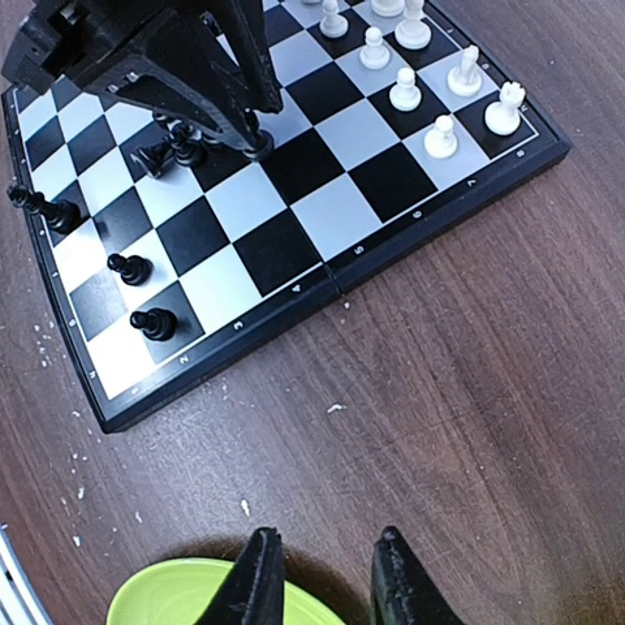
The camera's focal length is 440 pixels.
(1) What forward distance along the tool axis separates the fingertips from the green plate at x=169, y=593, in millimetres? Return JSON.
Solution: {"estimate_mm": 54}
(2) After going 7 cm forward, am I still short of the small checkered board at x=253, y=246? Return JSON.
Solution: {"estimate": true}
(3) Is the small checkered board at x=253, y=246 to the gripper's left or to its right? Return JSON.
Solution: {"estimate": "left"}
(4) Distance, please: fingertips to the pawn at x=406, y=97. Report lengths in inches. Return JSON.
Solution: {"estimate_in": 7.7}
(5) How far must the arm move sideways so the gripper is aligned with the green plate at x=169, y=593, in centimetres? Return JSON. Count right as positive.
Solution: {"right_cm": -8.2}
